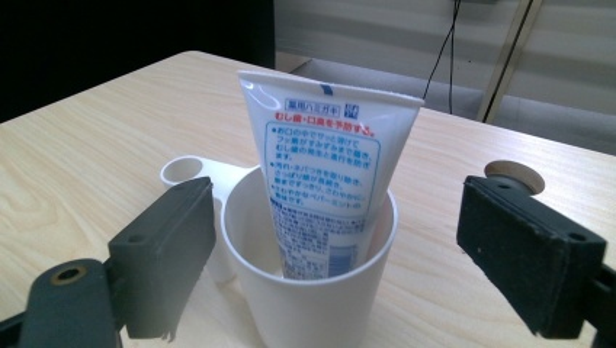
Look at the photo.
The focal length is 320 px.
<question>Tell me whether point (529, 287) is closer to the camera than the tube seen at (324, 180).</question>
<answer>Yep</answer>
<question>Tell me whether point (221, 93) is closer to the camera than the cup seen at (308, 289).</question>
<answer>Nope</answer>
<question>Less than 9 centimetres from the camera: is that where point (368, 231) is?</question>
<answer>Nope</answer>
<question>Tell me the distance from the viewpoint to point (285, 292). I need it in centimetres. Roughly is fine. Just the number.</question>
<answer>11</answer>
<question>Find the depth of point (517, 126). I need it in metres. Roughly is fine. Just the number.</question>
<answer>1.46</answer>
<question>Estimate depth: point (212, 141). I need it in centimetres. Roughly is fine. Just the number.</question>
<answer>35</answer>
